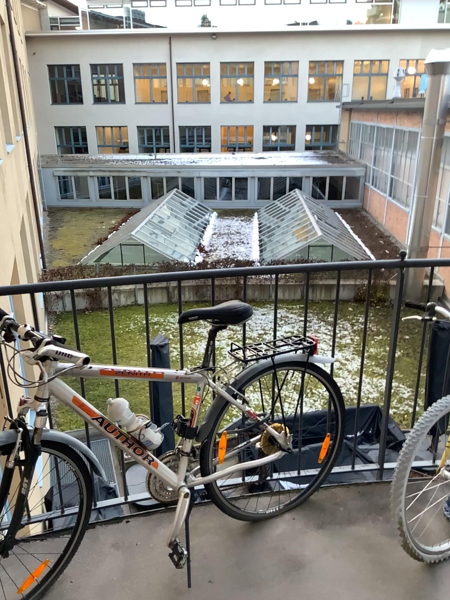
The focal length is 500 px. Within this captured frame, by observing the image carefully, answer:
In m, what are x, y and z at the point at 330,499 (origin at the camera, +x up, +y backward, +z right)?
(-0.88, -2.12, 0.46)

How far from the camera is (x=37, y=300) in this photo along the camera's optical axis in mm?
1613

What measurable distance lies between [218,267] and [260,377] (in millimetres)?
458

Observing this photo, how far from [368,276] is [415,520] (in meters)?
0.99

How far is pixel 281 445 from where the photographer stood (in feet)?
6.73

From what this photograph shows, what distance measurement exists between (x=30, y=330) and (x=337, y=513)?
143 centimetres

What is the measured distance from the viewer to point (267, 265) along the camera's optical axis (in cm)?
191

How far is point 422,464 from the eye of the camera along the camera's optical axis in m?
1.73

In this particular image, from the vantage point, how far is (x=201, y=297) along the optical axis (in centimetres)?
187

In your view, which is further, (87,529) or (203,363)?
(87,529)

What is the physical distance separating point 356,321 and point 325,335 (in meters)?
0.15

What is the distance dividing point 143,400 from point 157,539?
0.62m

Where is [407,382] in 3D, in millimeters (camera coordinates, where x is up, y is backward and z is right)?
(-393, -2205, 815)

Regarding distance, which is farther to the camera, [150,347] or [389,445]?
[389,445]

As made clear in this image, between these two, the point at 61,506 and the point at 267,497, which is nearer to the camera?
the point at 61,506

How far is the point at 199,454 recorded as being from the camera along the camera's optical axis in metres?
1.87

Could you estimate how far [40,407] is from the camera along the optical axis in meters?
1.51

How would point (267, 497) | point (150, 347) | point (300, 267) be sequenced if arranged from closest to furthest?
1. point (150, 347)
2. point (300, 267)
3. point (267, 497)

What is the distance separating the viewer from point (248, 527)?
77.9 inches

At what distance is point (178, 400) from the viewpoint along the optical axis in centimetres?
177

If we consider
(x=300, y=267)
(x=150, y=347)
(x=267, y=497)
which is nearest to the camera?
(x=150, y=347)

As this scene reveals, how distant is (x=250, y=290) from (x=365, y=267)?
0.47 meters

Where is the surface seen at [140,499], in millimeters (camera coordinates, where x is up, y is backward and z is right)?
(-852, -2057, -345)
